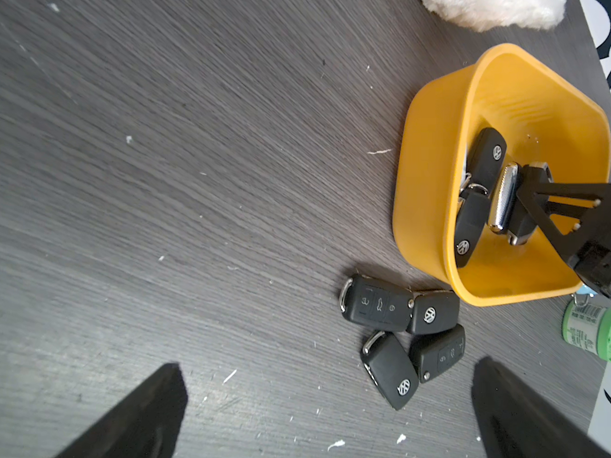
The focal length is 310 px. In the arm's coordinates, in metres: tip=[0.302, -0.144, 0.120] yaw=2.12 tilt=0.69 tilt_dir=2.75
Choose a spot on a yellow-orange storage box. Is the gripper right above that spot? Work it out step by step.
Yellow-orange storage box: at (426, 156)
Where the gripper would land: (224, 285)
Gap right in the image ≈ 0.125 m
Gap up in the image ≈ 0.074 m
Image right, in the arm's axes = (cos(yaw), sin(yaw)) = (cos(2.12), sin(2.12)) = (-0.522, 0.853)
Image up, in the arm's axes = (-sin(yaw), cos(yaw)) = (-0.853, -0.522)
Move = gap right · image right + gap up · image up = 0.125 · (-0.522, 0.853) + 0.074 · (-0.853, -0.522) = (-0.128, 0.068) m
Goal = tip + move = (0.302, -0.144) + (-0.128, 0.068) = (0.174, -0.076) m
Length of the move = √((-0.128)² + 0.068²) = 0.145 m
Lined up (within 0.02 m)? 0.145 ≥ 0.02, so no
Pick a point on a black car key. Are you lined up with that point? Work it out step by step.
Black car key: at (504, 199)
Where the gripper would land: (224, 285)
Gap right in the image ≈ 0.258 m
Gap up in the image ≈ 0.041 m
Image right, in the arm's axes = (cos(yaw), sin(yaw)) = (cos(2.12), sin(2.12)) = (-0.522, 0.853)
Image up, in the arm's axes = (-sin(yaw), cos(yaw)) = (-0.853, -0.522)
Move = gap right · image right + gap up · image up = 0.258 · (-0.522, 0.853) + 0.041 · (-0.853, -0.522) = (-0.170, 0.199) m
Goal = tip + move = (0.302, -0.144) + (-0.170, 0.199) = (0.132, 0.055) m
Length of the move = √((-0.170)² + 0.199²) = 0.262 m
Lined up (within 0.02 m)? 0.262 ≥ 0.02, so no
